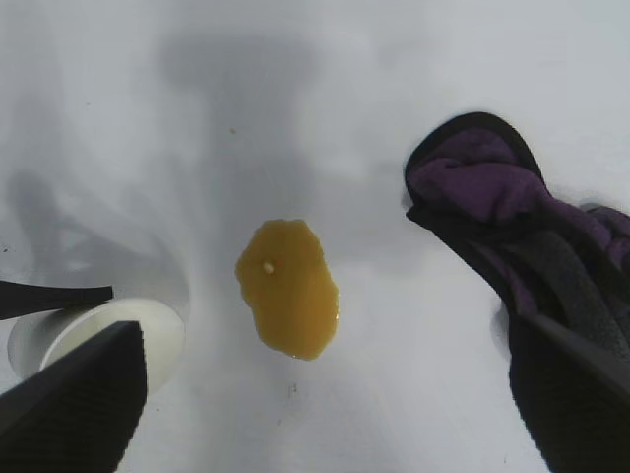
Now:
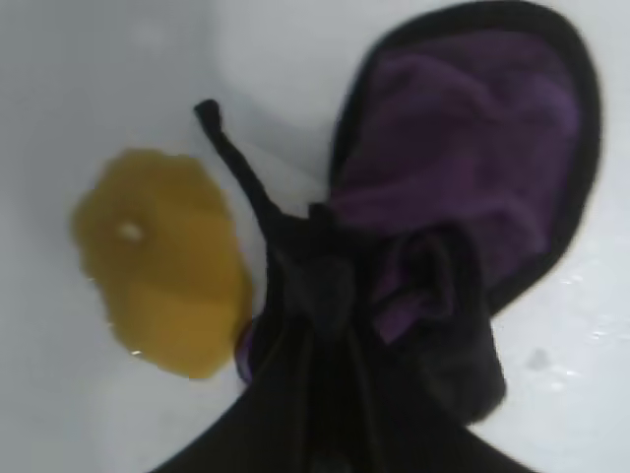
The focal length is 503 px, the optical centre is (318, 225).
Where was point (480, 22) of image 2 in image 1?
[450, 123]
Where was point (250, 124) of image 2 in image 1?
[334, 197]
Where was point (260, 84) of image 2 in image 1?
[337, 175]
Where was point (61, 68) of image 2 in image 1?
[236, 185]
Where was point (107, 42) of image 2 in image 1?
[258, 168]
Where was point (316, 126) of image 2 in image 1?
[370, 192]
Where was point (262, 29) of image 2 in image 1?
[335, 147]
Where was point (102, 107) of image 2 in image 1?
[257, 201]
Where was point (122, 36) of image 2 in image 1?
[265, 164]
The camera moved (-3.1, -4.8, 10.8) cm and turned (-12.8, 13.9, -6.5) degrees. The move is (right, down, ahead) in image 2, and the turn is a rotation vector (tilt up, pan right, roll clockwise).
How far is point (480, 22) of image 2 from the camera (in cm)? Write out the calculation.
Same point in image 1: (450, 123)
Lens distortion: small
Corrected for the turn = (450, 123) rotated by (12.8, -13.9, 6.5) degrees = (347, 14)
Shift in x = 347 - 480 = -133 px
Pixels from centre = 347 - 318 = 29 px
Depth = (focal length * move right - pixels from centre * move ahead) / shift = (503 * (-3.1) - 29 * 10.8) / (-133) = (-1559.3 - 313.2) / (-133) = -1872.5 / (-133) = 14.1 cm
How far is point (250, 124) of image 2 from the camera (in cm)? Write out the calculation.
Same point in image 1: (334, 197)
Lens distortion: small
Corrected for the turn = (334, 197) rotated by (12.8, -13.9, 6.5) degrees = (218, 74)
Shift in y = 74 - 124 = -50 px
Pixels from centre = 74 - 225 = -151 px
Depth = (focal length * move down - pixels from centre * move ahead) / shift = (503 * (-4.8) - (-151) * 10.8) / (-50) = (-2414.4 - (-1630.8)) / (-50) = -783.6 / (-50) = 15.7 cm
